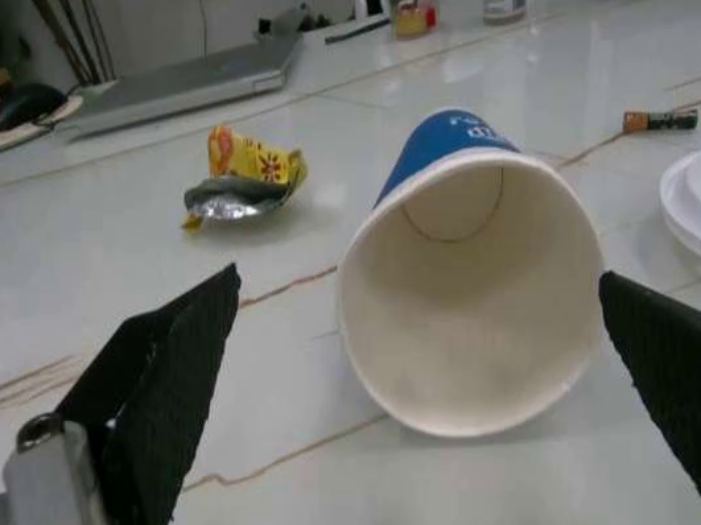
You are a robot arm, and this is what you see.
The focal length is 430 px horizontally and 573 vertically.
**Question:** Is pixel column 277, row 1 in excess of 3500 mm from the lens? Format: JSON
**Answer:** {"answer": false}

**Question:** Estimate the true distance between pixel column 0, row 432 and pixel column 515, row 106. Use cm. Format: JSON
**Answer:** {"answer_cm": 40.2}

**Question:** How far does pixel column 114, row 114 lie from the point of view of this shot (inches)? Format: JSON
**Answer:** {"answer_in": 22.4}

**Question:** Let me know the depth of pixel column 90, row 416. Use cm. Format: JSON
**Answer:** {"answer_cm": 7.2}

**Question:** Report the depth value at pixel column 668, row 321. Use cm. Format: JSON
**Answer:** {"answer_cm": 8.8}

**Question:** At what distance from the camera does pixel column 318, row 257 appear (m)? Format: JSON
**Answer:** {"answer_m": 0.283}

